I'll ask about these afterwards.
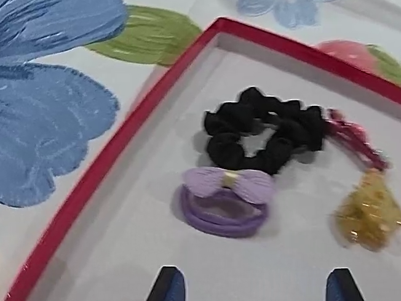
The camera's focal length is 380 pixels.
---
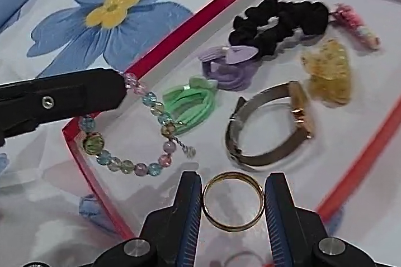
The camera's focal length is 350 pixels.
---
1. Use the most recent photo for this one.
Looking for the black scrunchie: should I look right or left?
right
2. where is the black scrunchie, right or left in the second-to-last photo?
right
